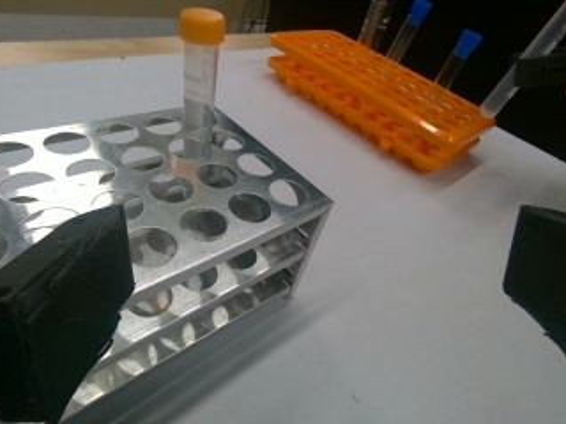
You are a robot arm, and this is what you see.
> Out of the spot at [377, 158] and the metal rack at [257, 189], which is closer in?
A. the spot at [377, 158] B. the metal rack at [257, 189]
B
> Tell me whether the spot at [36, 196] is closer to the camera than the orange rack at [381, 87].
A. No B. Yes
B
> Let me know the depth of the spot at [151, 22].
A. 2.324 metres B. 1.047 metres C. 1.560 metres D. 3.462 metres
C
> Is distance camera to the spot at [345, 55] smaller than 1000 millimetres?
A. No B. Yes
B
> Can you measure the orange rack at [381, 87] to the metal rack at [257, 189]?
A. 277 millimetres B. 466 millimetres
A
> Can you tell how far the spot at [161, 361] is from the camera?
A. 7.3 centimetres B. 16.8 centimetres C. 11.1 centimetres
B
